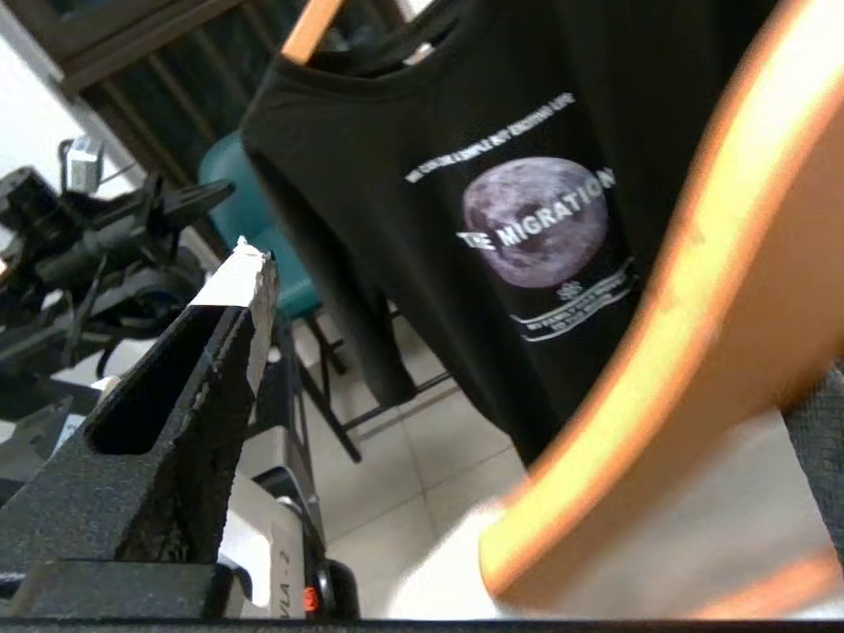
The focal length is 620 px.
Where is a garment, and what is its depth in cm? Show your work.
Location: (478, 168)
Edges: (361, 51), (673, 203)
Size in the image = sqrt((673 - 361)^2 + (203 - 51)^2) = 347 px
Actual size ≈ 28.7 cm
Distance from the camera = focal length * actual size / size in the image = 620 * 28.7 / 347 = 51.3 cm
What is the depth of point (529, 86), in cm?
47.9
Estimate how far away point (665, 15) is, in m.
0.457
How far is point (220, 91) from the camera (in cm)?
150.7
